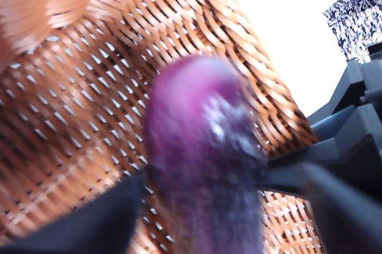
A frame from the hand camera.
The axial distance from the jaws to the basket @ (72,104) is 89 mm.
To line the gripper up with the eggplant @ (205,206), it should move 7 mm left and 6 mm down.
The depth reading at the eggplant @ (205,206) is 125 mm.
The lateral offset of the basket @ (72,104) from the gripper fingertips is 93 mm left.
